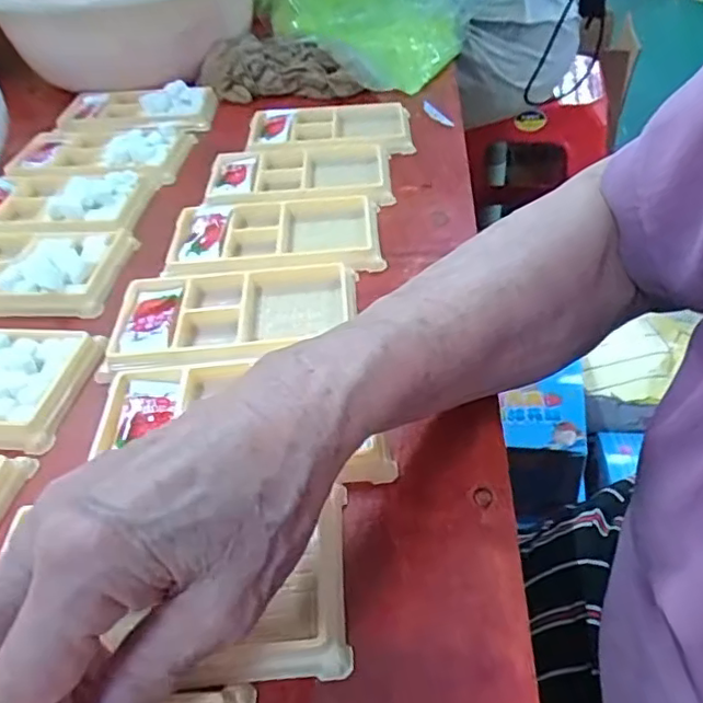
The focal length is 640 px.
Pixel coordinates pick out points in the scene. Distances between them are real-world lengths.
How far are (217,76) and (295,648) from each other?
54.0 cm

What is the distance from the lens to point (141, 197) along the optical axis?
1.549ft

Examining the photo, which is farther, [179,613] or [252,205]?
[252,205]

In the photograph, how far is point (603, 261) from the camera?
282 mm

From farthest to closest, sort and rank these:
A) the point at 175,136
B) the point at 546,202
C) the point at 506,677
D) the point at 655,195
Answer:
the point at 175,136
the point at 546,202
the point at 655,195
the point at 506,677

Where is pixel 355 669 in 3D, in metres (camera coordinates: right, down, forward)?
(0.001, 0.111, 0.219)

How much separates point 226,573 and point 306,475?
3.4 centimetres

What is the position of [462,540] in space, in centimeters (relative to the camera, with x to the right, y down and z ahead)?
(4.5, 7.7, 25.6)

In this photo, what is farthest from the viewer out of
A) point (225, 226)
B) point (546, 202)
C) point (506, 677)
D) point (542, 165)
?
point (542, 165)

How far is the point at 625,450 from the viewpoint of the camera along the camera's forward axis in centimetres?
80.7

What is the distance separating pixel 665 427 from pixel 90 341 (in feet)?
0.951

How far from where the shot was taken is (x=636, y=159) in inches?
10.60

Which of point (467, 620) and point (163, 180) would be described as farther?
point (163, 180)

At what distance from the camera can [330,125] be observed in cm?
52.9

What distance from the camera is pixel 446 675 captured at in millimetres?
216

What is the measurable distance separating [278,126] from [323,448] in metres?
0.406

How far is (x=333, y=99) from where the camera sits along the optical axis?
601 millimetres

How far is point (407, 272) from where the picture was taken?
39.5 cm

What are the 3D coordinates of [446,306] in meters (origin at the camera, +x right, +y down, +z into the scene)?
(0.036, -0.017, 0.243)

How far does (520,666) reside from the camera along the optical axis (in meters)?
0.214

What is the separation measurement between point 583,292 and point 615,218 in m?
0.035

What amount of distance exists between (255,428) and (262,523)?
0.027 metres

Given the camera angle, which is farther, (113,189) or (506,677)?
(113,189)
